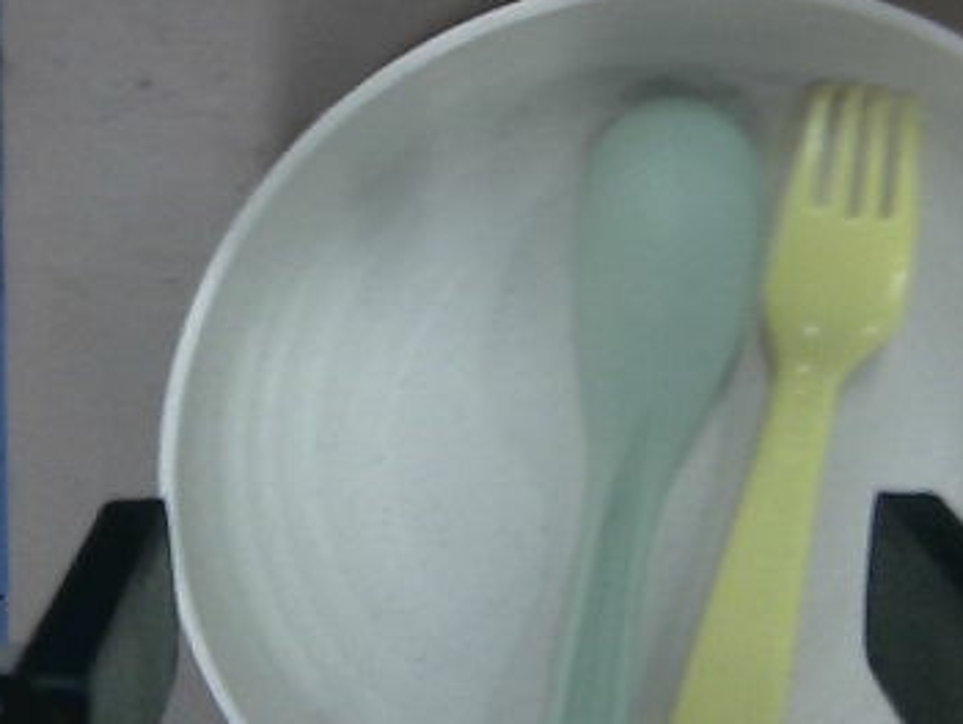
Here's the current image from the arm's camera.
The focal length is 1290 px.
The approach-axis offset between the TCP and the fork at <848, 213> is 9 cm.
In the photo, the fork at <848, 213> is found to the right of the gripper.
